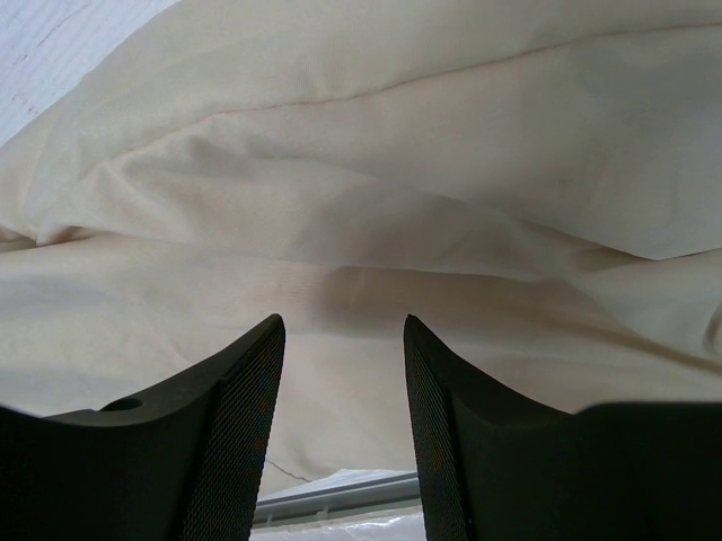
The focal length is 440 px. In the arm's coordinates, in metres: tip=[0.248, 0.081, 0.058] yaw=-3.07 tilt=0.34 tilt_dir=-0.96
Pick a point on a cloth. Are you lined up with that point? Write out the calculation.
Cloth: pixel (494, 169)
Where the gripper would land: (358, 280)
Error right in the image ~ 0.038 m
Error up in the image ~ 0.064 m
Image right, in the arm's axes = (cos(yaw), sin(yaw)) = (cos(-3.07), sin(-3.07)) = (-0.997, -0.072)
Image up, in the arm's axes = (-sin(yaw), cos(yaw)) = (0.072, -0.997)
Move = error right * image right + error up * image up = 0.038 * (-0.997, -0.072) + 0.064 * (0.072, -0.997) = (-0.033, -0.067) m
Target = tip + move = (0.248, 0.081) + (-0.033, -0.067) = (0.215, 0.014) m
Distance to move = sqrt((-0.033)**2 + (-0.067)**2) = 0.075 m
Lined up (within 0.02 m)? 0.075 >= 0.02, so no
